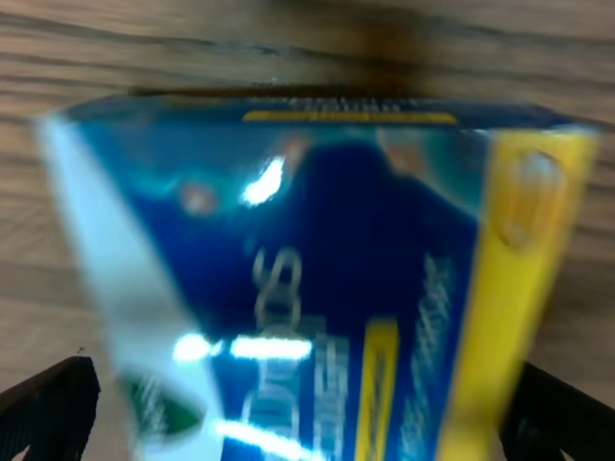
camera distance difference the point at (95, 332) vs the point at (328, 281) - 2 in.
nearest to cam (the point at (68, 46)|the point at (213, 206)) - The point at (213, 206).
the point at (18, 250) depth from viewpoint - 4 in.
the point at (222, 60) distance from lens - 3 in.
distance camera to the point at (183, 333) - 3 in.
